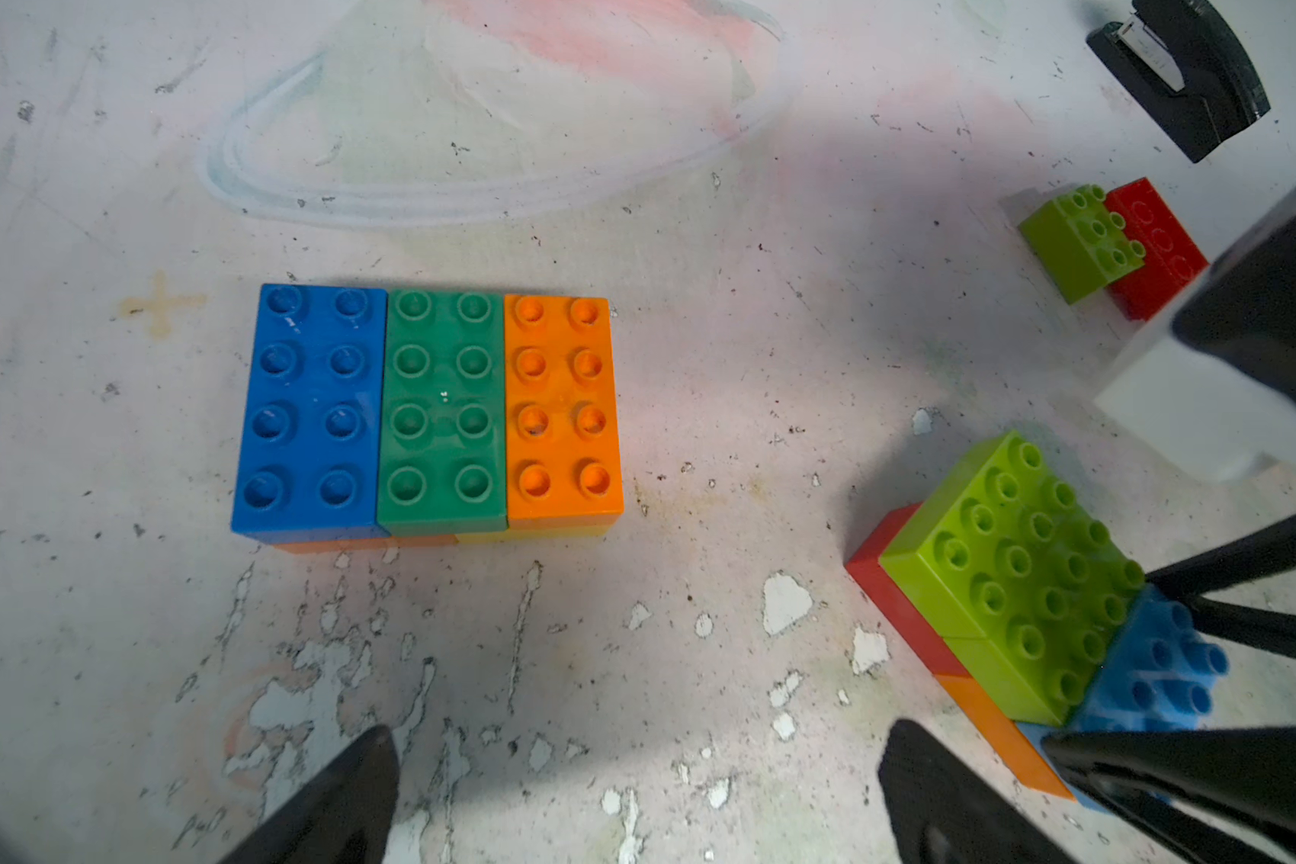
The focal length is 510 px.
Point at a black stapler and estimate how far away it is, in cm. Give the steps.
Pixel: (1184, 61)
Edge pixels: (1132, 5), (1242, 130)
Span in pixels = √((1242 - 1132)² + (130 - 5)²) = 167 px
Physical span ≈ 9.6 cm
Depth = focal length · physical span / span in pixels = 510 · 9.6 / 167 = 29.3 cm
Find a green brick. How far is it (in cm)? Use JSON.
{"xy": [440, 415], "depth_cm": 13.9}
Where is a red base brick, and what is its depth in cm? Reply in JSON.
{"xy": [888, 583], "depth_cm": 17.4}
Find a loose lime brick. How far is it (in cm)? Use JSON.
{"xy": [1078, 245], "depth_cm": 24.8}
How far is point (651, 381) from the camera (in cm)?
19.8
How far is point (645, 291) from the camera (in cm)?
20.9
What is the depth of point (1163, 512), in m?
0.234
